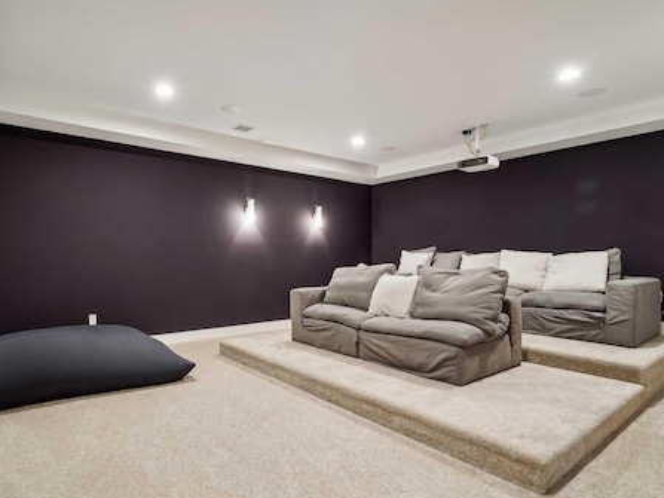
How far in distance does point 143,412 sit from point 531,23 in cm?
355

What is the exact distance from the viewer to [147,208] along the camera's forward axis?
4.58 metres

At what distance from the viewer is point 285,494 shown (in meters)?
1.76

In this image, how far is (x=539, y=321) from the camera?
4.27 m

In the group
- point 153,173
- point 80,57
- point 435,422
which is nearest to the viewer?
point 435,422

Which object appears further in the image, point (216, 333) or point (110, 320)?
point (216, 333)

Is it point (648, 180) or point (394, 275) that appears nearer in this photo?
point (394, 275)

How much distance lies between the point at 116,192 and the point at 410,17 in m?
3.46

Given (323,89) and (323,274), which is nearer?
(323,89)

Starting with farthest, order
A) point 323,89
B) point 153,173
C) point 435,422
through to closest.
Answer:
1. point 153,173
2. point 323,89
3. point 435,422

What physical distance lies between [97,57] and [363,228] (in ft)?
16.9

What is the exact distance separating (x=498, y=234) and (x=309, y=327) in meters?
3.30

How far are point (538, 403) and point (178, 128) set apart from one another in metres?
4.22

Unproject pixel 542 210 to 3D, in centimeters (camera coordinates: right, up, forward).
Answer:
(261, 48, 553)

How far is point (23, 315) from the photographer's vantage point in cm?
366

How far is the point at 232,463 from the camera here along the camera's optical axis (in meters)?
2.00

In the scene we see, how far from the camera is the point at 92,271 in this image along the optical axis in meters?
4.14

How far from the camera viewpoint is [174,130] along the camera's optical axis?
4.49 m

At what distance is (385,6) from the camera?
250cm

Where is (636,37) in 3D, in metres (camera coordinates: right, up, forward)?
(2.04, 1.43, 3.08)

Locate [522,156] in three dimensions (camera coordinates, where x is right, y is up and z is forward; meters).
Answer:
(2.44, 1.20, 5.73)

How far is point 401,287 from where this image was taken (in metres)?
3.64

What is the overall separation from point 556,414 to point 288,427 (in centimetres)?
148
